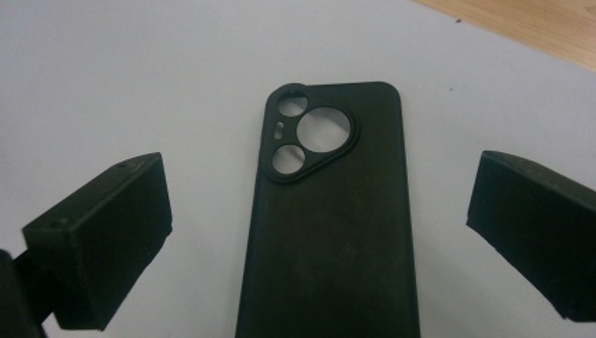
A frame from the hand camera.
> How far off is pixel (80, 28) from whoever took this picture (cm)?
Around 26 cm.
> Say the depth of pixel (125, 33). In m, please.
It's about 0.25 m away.
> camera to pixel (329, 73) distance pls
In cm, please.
The depth is 20 cm.
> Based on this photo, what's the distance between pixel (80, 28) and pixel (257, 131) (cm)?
My estimate is 21 cm.
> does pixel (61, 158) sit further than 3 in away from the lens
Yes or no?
yes
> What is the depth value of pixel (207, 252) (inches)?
Somewhere near 6 in.
